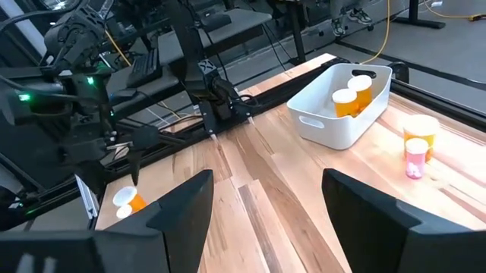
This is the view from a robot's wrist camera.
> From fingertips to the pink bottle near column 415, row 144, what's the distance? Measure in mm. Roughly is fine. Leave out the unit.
333
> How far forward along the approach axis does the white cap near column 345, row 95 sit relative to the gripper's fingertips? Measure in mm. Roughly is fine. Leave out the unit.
391
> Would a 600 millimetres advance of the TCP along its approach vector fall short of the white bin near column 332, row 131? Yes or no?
No
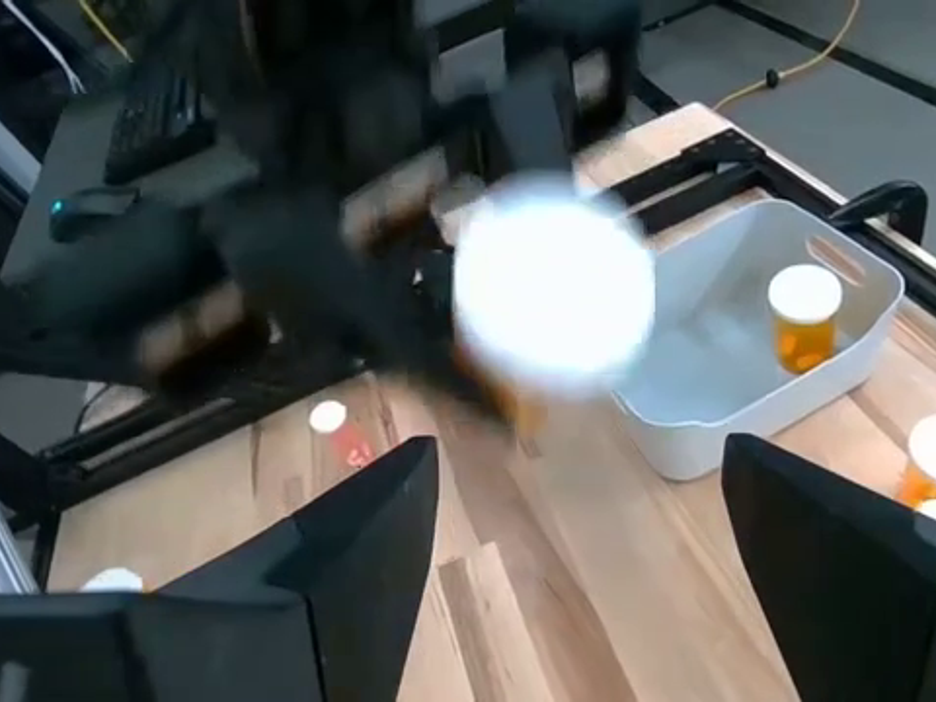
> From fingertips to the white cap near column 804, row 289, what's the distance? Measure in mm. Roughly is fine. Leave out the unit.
367
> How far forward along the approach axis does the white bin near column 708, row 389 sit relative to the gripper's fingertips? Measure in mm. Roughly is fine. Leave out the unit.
339
